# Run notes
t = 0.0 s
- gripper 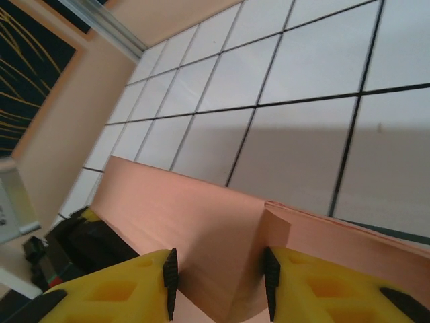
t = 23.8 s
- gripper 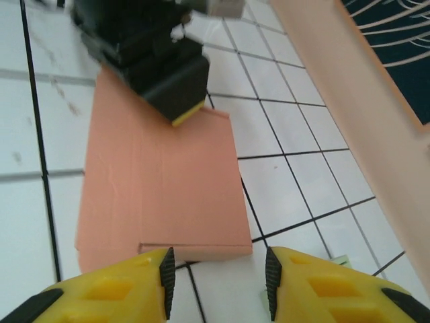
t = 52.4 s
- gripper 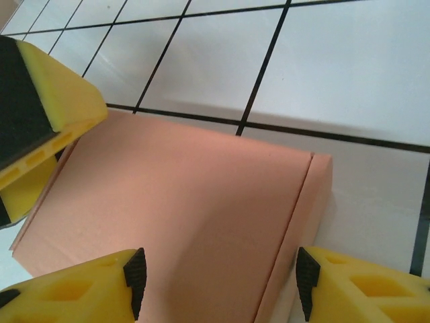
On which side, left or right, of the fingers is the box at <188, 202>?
The side of the gripper that the box at <188, 202> is on is the left.
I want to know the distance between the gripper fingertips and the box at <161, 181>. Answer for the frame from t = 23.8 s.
The box at <161, 181> is located 0.127 m from the end effector's fingertips.
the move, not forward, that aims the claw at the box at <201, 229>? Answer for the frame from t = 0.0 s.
To aim the arm at the box at <201, 229>, jog it 0.007 m left and 0.007 m up.
